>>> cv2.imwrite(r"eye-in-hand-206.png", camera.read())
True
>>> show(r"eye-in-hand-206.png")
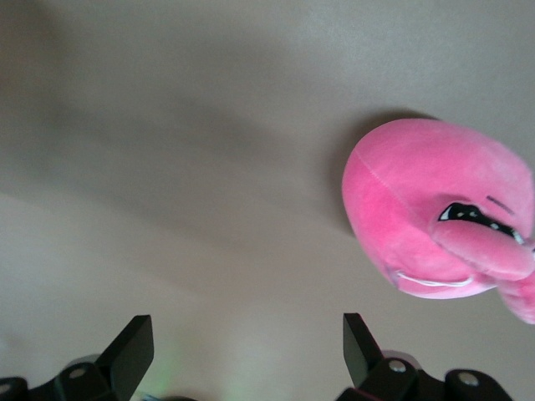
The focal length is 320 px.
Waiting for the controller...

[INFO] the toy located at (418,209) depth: 250 mm
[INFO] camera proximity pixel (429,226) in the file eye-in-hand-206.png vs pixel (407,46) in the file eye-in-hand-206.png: pixel (429,226) in the file eye-in-hand-206.png
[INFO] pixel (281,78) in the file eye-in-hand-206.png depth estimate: 336 mm
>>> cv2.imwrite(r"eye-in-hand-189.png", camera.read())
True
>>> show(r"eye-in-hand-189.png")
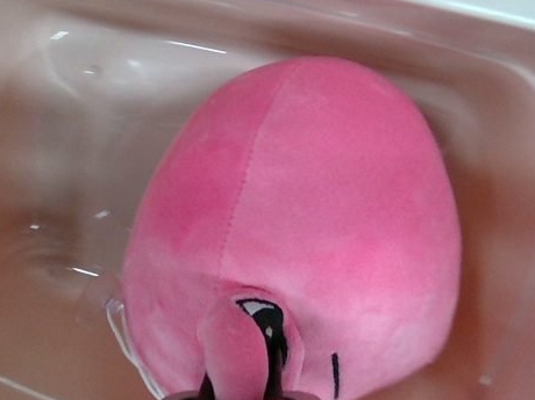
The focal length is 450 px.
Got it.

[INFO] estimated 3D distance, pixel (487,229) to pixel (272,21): 181 mm
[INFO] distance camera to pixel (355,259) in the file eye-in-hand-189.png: 169 mm
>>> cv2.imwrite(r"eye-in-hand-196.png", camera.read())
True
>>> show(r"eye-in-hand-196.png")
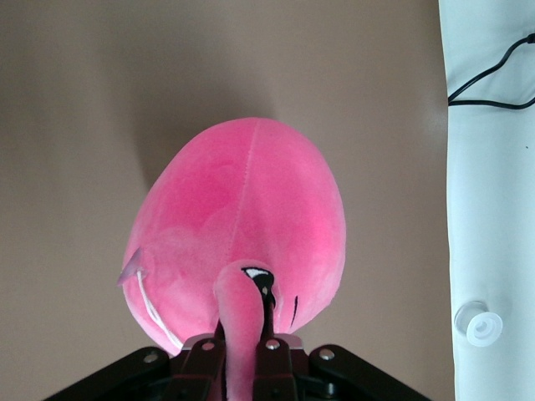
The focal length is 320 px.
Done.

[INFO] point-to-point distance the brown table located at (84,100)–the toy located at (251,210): 291 mm
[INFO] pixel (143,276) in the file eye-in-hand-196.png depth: 189 mm
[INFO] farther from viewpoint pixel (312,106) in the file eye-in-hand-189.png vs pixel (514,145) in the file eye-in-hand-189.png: pixel (514,145) in the file eye-in-hand-189.png
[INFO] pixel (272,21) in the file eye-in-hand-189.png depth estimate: 251 mm
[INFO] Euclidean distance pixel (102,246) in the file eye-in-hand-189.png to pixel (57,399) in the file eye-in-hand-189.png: 110 mm
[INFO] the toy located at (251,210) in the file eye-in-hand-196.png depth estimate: 194 mm
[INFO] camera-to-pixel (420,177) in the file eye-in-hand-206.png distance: 255 mm
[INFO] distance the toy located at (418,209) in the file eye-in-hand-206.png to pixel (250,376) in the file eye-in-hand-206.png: 441 mm
